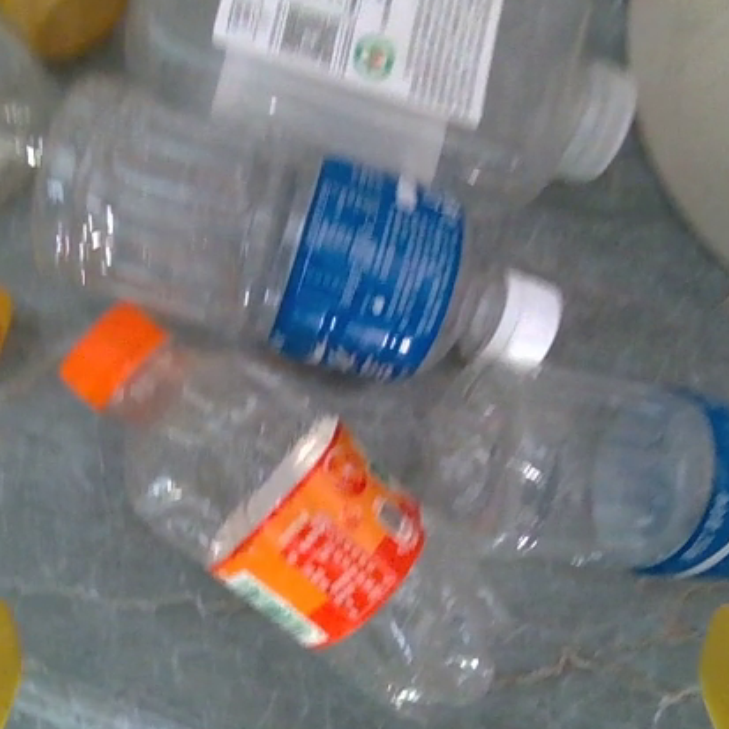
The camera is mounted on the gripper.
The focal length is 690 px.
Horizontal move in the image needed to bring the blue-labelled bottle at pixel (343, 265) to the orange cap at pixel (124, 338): left.
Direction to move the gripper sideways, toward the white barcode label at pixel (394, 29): right.
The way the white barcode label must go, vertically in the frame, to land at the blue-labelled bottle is down.
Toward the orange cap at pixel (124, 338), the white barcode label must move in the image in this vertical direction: down.
